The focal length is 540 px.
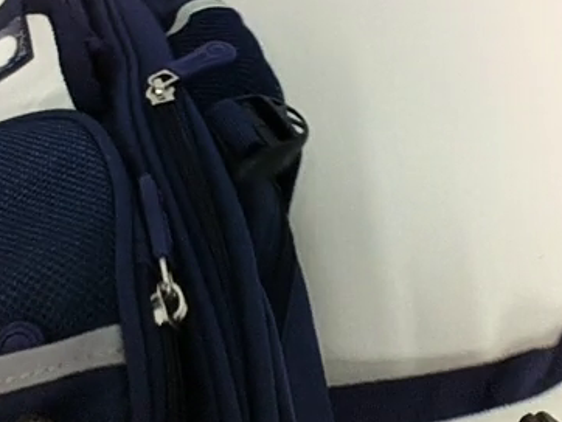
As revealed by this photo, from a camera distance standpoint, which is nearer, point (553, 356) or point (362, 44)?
point (553, 356)

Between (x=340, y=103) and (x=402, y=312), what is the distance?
0.127 meters

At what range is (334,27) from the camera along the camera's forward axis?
13.08 inches

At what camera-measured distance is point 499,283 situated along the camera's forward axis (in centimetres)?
25.0

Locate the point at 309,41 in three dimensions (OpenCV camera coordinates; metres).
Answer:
(0.018, -0.108, 0.330)

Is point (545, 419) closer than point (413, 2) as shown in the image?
Yes

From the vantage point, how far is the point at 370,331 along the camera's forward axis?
0.248 meters

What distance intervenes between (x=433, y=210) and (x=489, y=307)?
2.32 inches

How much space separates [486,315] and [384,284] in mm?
53

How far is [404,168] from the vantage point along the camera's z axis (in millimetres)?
283

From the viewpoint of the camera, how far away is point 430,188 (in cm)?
27.6

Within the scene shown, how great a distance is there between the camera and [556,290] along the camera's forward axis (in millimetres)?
244

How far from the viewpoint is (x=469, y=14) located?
32.7 cm

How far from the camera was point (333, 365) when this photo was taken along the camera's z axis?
24.3 cm

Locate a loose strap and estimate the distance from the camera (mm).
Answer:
[492, 374], 230 mm

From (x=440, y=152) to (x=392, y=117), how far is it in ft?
0.115

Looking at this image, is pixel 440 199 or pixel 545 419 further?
pixel 440 199

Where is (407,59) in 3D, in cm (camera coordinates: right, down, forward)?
(7.8, -9.3, 31.5)
